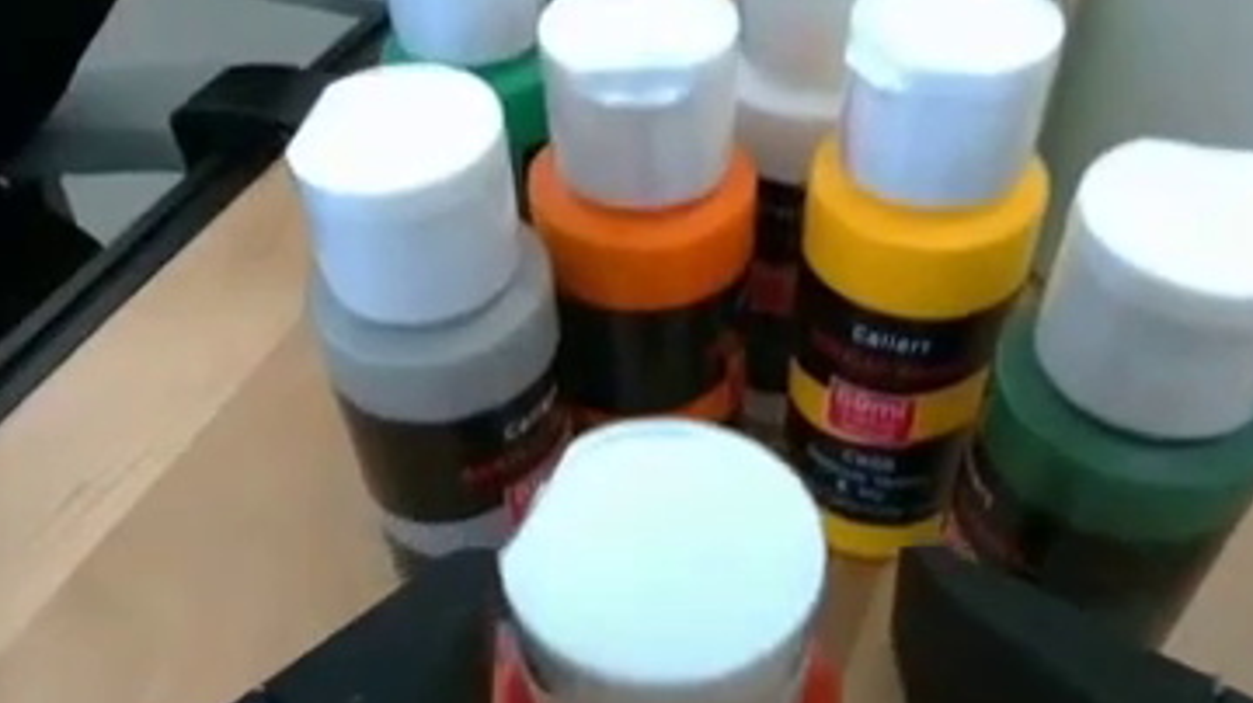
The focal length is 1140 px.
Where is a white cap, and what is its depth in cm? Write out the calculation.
Pixel: (1209, 248)
Endpoints: (1114, 425), (1249, 154)
Span in pixels = sqrt((1249 - 1114)^2 + (425 - 154)^2) = 303 px
Physical span ≈ 3.2 cm
Depth = focal length * physical span / span in pixels = 1140 * 3.2 / 303 = 12.0 cm
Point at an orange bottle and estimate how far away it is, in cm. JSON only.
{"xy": [666, 676], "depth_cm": 8.5}
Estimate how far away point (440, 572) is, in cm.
9.9
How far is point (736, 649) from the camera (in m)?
0.09
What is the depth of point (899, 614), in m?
0.11
